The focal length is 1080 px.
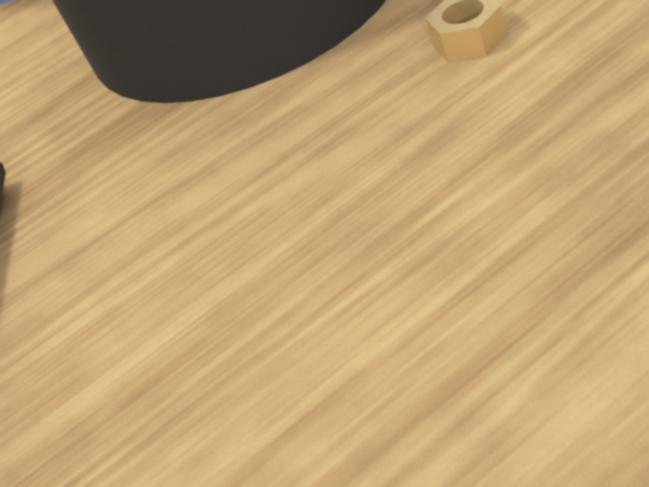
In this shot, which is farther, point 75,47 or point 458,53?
point 75,47

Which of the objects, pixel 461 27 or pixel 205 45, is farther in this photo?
pixel 205 45

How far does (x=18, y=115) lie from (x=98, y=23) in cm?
9.8

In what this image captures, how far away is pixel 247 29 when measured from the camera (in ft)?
1.76

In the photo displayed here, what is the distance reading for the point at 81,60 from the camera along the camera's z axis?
2.110ft

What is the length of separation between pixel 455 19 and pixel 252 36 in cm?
10.1

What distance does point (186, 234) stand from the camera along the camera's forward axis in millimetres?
484

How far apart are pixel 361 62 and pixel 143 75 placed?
0.379 feet

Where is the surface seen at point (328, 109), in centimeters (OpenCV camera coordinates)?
(0.2, -6.4, 52.1)

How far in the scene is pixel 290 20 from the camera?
21.30 inches

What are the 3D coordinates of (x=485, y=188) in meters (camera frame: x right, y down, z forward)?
(0.066, -0.022, 0.442)

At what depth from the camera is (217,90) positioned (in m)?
0.56

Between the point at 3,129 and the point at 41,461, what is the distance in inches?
10.29

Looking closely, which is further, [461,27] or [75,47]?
[75,47]

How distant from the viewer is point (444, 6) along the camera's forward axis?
20.61 inches

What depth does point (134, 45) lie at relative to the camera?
550 millimetres

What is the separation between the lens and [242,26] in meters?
0.54
